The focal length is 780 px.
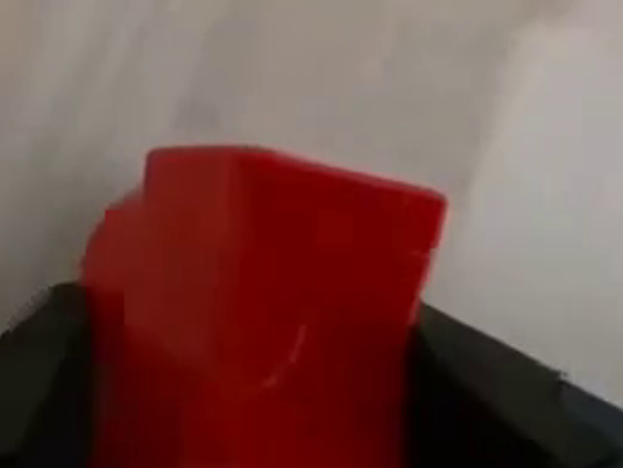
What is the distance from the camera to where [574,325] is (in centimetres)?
13.5

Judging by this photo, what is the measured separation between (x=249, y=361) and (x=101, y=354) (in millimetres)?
21

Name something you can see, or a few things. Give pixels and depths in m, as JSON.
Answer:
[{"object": "red brick", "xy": [263, 347], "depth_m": 0.082}]

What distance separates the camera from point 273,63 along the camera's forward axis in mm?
124

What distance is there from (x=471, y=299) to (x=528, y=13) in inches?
1.93

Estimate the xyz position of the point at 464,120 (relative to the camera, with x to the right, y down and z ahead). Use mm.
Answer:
(24, -19, 132)

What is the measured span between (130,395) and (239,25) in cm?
6.4

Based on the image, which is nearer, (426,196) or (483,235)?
(426,196)

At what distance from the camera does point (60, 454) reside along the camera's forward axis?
3.07 inches

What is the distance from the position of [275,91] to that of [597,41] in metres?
0.056

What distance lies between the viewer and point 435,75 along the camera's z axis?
131 millimetres

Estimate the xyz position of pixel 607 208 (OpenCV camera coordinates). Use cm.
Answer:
(4.7, -0.4, 13.8)

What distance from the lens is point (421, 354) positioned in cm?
9.1

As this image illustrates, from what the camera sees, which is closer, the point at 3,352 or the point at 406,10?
the point at 3,352

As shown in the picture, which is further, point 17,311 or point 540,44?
point 540,44

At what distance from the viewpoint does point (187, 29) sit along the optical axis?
0.120 meters

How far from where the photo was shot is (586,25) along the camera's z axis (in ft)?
0.455

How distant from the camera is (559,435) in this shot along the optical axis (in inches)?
2.82
